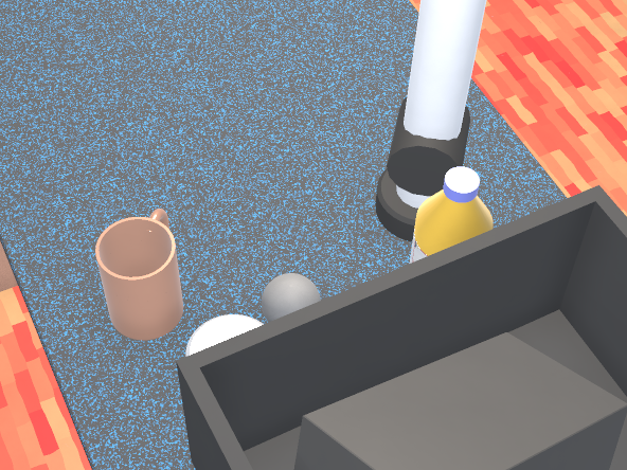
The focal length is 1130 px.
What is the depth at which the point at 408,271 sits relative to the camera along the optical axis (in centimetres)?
92.8

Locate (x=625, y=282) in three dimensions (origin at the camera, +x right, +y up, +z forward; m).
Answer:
(0.271, -0.041, 0.981)

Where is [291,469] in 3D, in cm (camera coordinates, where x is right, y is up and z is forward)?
(-1.9, -20.8, 100.0)

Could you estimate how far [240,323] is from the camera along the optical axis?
3.463 ft

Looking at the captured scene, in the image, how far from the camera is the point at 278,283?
3.483 ft

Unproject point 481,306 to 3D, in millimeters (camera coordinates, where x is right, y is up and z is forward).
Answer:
(152, -65, 1023)

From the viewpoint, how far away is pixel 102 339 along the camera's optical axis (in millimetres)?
1084

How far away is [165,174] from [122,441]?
31.9cm

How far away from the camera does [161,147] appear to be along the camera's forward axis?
1.236 metres

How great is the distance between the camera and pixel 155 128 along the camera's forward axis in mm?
1253

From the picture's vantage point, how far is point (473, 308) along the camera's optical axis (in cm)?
101.9

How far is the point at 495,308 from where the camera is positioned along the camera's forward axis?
3.410ft

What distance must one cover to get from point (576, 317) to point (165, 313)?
391mm

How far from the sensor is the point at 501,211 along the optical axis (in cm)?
118.8

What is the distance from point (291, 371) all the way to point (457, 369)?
0.450 feet

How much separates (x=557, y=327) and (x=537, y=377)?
18.3cm
